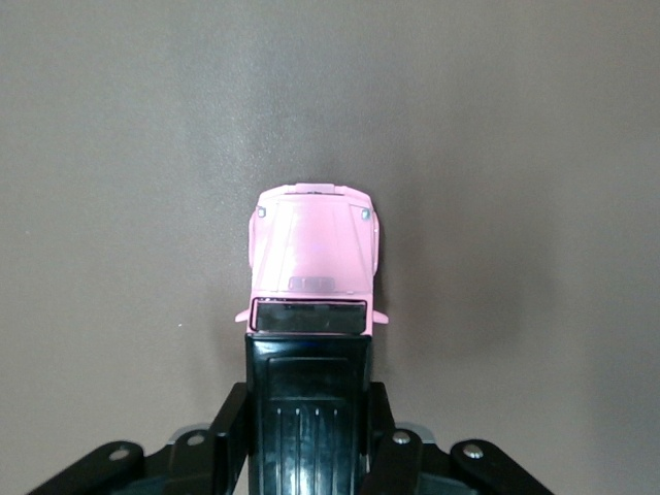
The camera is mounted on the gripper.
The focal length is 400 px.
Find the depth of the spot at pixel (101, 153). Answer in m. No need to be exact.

The camera is 0.17 meters from the spot at pixel (101, 153).

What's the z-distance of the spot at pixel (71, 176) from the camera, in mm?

Close to 176 millimeters.

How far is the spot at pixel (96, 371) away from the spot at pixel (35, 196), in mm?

~85 millimeters

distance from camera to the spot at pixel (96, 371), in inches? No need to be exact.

It's 7 inches away.

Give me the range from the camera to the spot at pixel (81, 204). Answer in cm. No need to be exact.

18 centimeters, roughly.

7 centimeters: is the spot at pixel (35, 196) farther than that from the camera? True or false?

True.

